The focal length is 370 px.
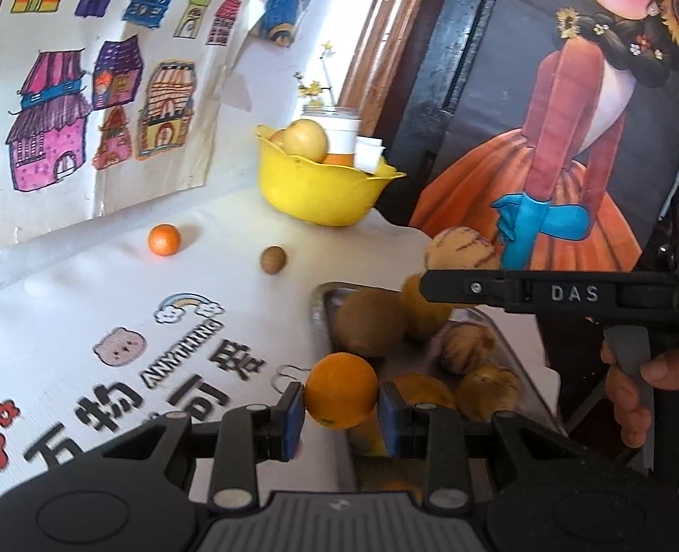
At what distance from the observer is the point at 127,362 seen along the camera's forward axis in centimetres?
21.0

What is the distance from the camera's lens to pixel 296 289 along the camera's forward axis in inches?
13.96

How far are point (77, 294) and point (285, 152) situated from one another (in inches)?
11.13

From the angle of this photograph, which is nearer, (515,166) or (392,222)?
(515,166)

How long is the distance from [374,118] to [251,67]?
22.7 cm

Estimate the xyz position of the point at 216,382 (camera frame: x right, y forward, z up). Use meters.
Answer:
(-0.081, 0.225, -0.069)

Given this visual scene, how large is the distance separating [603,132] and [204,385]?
90.5 cm

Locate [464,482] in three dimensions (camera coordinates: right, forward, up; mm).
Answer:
(24, 60, -39)

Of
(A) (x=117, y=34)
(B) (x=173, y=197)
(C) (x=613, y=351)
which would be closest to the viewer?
(C) (x=613, y=351)

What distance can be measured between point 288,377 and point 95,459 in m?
0.195

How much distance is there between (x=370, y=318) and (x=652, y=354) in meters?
0.201

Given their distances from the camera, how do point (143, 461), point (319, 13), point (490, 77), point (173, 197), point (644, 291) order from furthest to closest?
1. point (490, 77)
2. point (319, 13)
3. point (173, 197)
4. point (644, 291)
5. point (143, 461)

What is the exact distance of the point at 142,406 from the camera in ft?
0.614

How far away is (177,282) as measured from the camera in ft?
0.997

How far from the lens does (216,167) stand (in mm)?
465

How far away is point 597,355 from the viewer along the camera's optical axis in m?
0.856

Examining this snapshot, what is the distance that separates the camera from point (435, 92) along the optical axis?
2.335 ft

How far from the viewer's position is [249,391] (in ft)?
0.750

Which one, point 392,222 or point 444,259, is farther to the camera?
point 392,222

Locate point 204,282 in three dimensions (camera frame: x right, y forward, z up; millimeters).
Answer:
(-122, 316, -5)

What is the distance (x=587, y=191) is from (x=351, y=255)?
2.097 ft

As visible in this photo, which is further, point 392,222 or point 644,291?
point 392,222

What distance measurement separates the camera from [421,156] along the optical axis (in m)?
0.781
